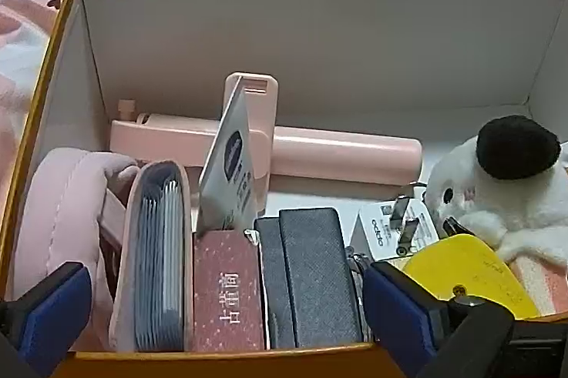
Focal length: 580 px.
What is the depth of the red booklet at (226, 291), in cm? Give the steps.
Actual span: about 2.2 cm
Opposite edges: (194, 292), (261, 291)
Span in pixels = sqrt((261 - 194)^2 + (292 - 291)^2) = 67 px
Depth = focal length * actual span / span in pixels = 580 * 2.2 / 67 = 19.0 cm
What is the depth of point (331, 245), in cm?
21.1
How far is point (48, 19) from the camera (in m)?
0.380
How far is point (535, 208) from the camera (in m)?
0.216
